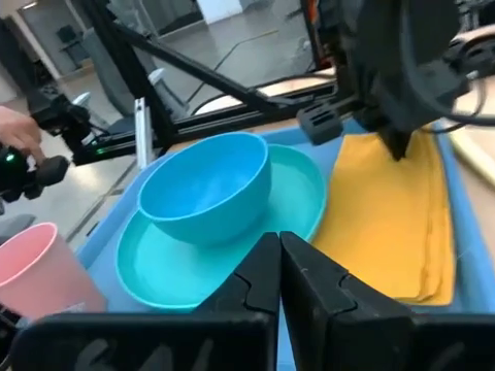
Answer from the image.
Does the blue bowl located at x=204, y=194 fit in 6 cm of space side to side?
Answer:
no
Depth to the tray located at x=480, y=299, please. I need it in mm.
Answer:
Roughly 219 mm from the viewpoint.
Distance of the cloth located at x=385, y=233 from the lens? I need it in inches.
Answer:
Estimated at 11.6 in.
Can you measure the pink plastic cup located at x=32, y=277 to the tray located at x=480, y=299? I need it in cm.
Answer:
Approximately 34.8 cm.
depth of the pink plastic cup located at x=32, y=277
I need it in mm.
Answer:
Roughly 288 mm.
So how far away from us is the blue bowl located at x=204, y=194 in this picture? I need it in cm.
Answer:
It's about 40.8 cm away.
